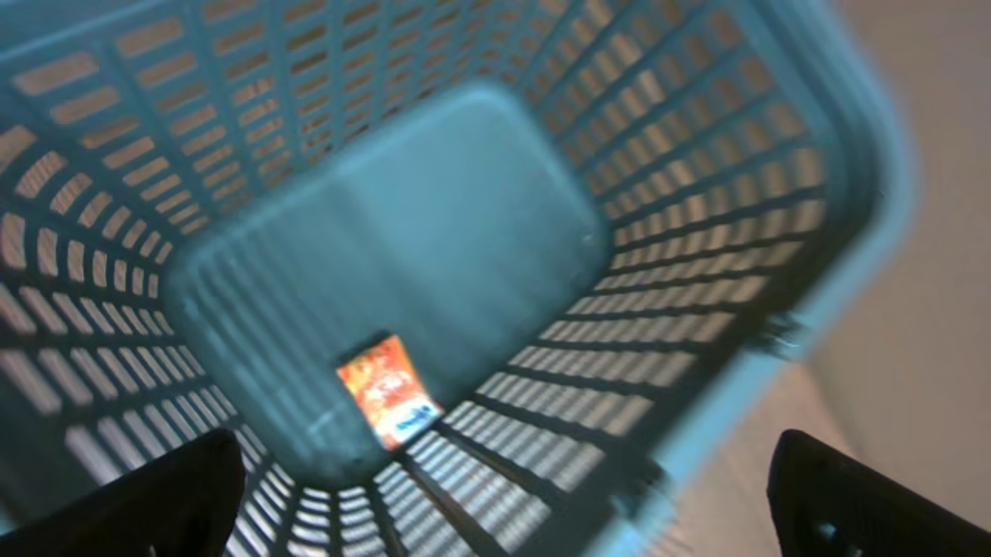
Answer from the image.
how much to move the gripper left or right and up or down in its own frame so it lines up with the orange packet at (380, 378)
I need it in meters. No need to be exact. Left 0.09 meters; down 0.16 meters.
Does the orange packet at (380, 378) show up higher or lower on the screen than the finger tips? Higher.
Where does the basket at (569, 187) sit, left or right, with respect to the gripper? Right.
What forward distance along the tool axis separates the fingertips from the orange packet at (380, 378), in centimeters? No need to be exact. About 24 centimeters.
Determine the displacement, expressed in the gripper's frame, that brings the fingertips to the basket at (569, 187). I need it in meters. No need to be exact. Right 0.07 meters; down 0.06 meters; forward 0.41 meters.
